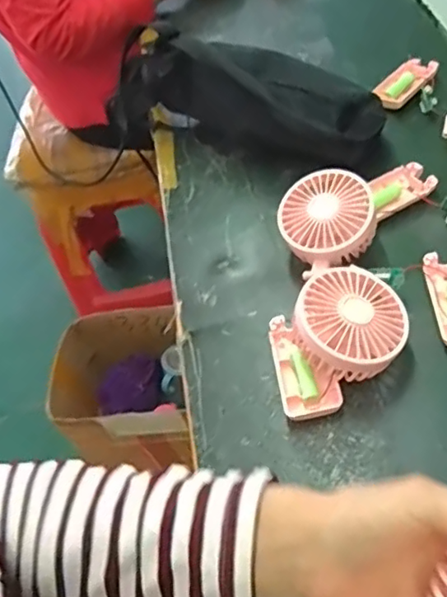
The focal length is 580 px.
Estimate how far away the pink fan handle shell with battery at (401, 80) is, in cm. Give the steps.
Edges: (382, 106), (436, 61)
Physical size ≈ 8.5 cm
Apparent size = √((436 − 382)² + (106 − 61)²) = 70 px
Distance from the camera = focal length × physical size / apparent size = 580 × 8.5 / 70 = 70.4 cm
